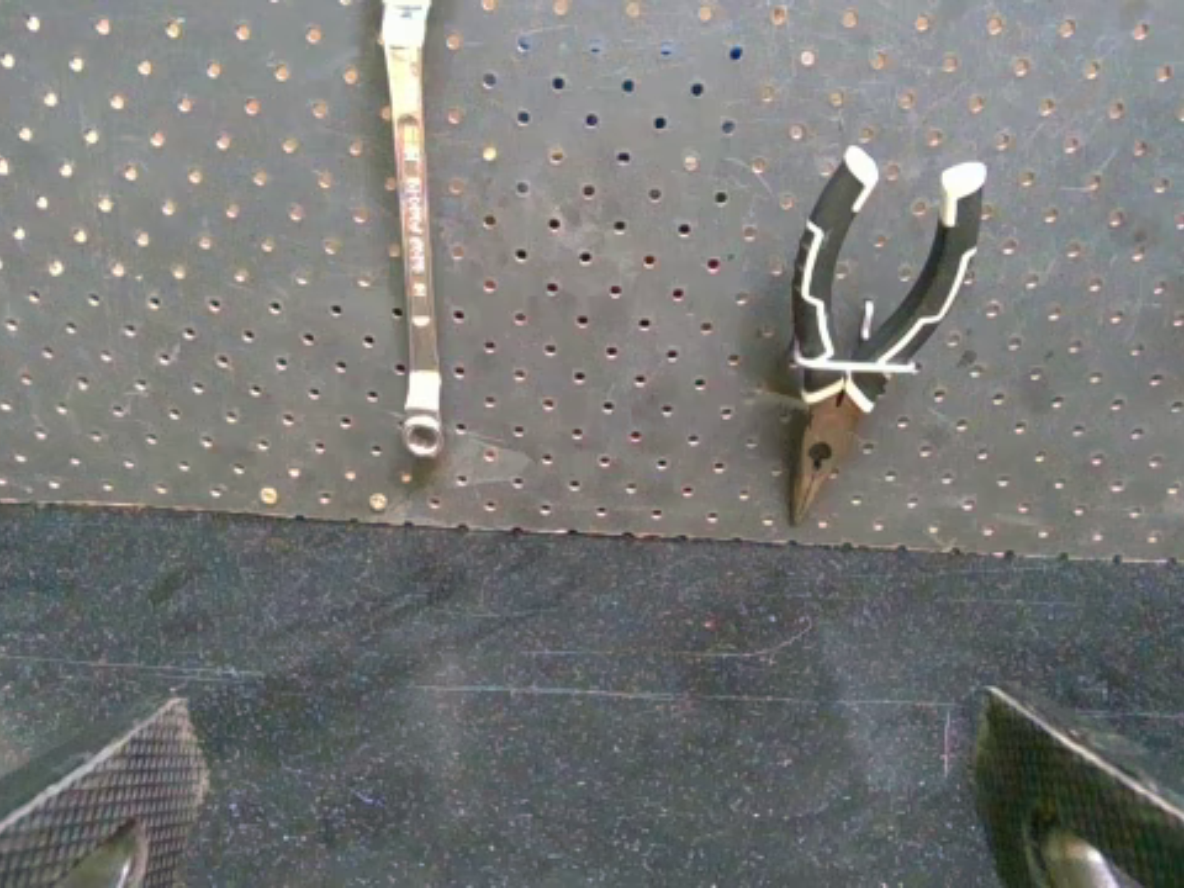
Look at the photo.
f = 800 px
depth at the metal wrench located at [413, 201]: 305 mm
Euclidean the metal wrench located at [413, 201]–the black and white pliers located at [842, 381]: 180 mm
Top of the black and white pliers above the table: 176 mm
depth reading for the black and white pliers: 311 mm
